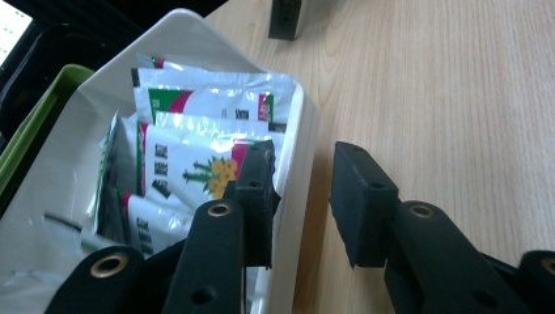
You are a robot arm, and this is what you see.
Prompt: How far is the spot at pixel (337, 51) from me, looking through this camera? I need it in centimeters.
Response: 21.6 centimeters.

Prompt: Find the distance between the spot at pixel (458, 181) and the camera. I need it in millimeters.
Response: 127 millimeters.

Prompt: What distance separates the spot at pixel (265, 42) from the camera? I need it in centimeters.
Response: 29.7 centimeters.

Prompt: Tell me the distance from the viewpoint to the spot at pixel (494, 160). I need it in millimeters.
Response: 121 millimeters.

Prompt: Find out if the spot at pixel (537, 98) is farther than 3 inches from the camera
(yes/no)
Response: Yes.

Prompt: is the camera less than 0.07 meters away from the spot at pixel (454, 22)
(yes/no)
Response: No.

